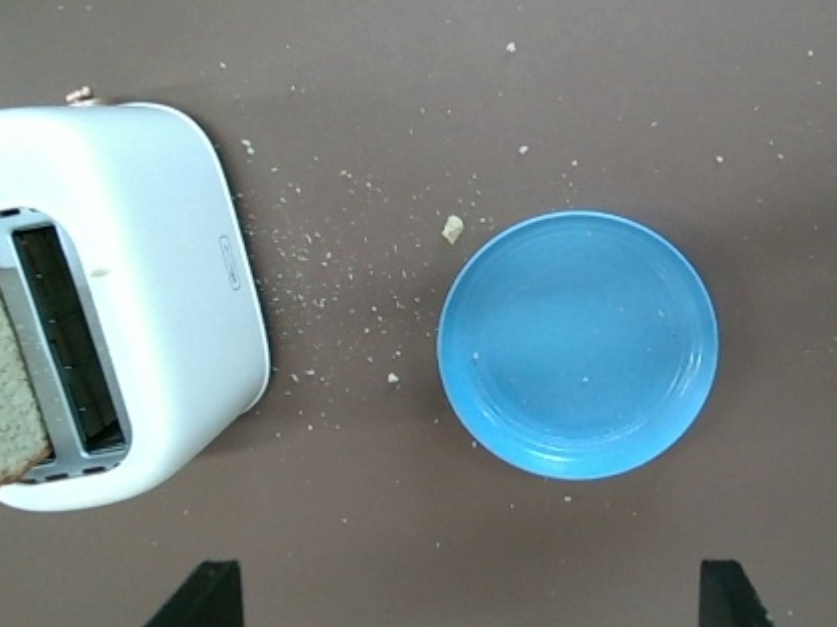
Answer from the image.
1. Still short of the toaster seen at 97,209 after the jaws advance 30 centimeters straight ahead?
No
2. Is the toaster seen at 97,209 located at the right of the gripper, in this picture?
No
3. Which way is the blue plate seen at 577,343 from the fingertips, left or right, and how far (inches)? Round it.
right: 2
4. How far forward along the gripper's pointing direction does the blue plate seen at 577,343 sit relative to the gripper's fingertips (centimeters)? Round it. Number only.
40
